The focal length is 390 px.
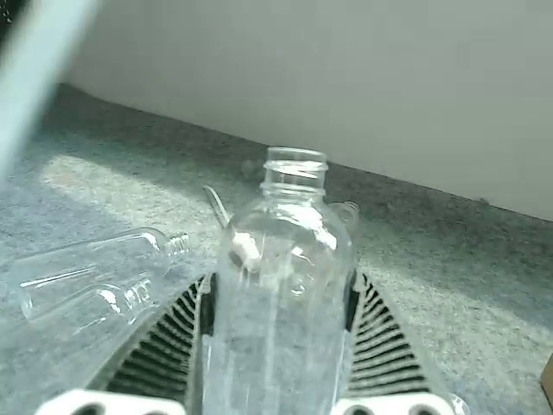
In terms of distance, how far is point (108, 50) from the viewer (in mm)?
585

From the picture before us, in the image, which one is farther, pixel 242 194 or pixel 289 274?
pixel 242 194

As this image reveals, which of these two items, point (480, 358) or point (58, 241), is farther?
point (58, 241)

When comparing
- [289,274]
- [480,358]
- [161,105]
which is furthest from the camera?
[161,105]

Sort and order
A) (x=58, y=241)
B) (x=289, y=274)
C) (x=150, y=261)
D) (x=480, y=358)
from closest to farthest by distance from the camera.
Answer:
(x=289, y=274), (x=480, y=358), (x=150, y=261), (x=58, y=241)

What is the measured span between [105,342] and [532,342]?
28.5 centimetres

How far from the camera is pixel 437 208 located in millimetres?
412

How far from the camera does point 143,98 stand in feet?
1.953

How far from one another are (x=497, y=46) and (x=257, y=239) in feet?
1.176

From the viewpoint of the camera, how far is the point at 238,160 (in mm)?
478

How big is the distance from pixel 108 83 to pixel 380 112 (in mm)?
435

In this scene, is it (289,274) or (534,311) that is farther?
(534,311)

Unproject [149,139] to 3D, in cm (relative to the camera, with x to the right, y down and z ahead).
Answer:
(-18.0, -9.0, 51.2)

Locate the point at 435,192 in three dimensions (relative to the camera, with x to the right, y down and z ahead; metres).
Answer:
(0.167, -0.018, 0.440)

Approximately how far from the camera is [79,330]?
0.252 metres

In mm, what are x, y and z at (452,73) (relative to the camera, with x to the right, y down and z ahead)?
(165, -135, 391)

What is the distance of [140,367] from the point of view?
0.278 feet

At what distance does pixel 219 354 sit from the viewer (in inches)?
4.72

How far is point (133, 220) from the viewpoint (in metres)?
0.359

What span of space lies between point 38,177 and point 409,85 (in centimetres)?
40.5

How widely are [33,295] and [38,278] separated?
0.40 inches

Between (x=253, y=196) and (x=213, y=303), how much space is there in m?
0.293

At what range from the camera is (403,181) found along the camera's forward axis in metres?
0.457
